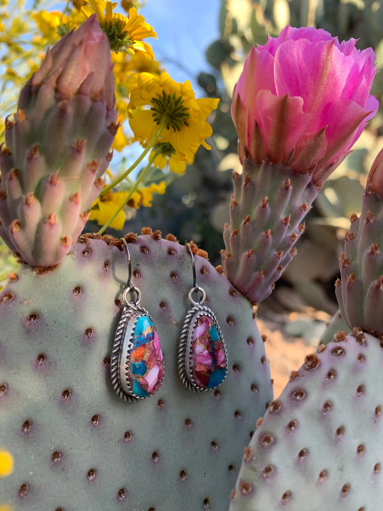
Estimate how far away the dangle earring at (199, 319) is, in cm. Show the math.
Edge pixels: (189, 243), (189, 389)
Real size ~ 4.0 cm
Size in the image = 389 - 243 = 146 px
Focal length ~ 430 px
Distance from the camera = focal length * real size / size in the image = 430 * 4.0 / 146 = 11.8 cm
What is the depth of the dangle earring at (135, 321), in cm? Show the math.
Edge pixels: (124, 238), (124, 399)
Real size ~ 4.0 cm
Size in the image = 399 - 238 = 161 px
Distance from the camera = focal length * real size / size in the image = 430 * 4.0 / 161 = 10.7 cm
